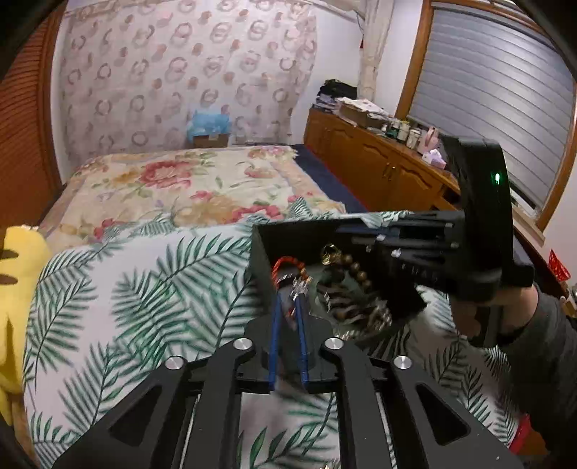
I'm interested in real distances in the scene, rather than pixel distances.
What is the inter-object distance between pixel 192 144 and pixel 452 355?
1.925m

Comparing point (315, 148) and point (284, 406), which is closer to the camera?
point (284, 406)

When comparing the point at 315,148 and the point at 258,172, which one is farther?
the point at 315,148

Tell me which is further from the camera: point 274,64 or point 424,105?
point 274,64

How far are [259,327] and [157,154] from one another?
1303 millimetres

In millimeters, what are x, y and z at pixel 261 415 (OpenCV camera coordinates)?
(-20, 128, 131)

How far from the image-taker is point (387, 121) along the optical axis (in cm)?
147.1

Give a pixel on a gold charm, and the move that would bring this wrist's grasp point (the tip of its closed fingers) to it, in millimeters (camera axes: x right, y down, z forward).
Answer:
(330, 252), offset (48, -27, 119)

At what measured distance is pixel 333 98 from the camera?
1706 millimetres

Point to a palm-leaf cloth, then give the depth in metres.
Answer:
[144, 288], 0.187 metres

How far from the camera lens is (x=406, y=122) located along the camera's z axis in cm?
148.0

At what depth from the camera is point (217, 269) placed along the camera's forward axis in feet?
0.737

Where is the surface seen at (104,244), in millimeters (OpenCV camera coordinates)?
(-229, -2, 207)

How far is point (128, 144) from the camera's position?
139.1 cm

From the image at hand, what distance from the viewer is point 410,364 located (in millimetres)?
60

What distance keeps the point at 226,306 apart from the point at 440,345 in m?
0.248

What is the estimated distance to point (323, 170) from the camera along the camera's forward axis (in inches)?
47.10

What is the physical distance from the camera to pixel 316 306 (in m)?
0.200

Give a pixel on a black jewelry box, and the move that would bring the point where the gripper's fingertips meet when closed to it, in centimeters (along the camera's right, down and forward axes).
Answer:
(261, 252), offset (-2.1, -2.9, 4.8)

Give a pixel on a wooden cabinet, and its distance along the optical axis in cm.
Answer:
[379,169], 141.1 cm

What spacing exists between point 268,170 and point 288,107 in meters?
1.167
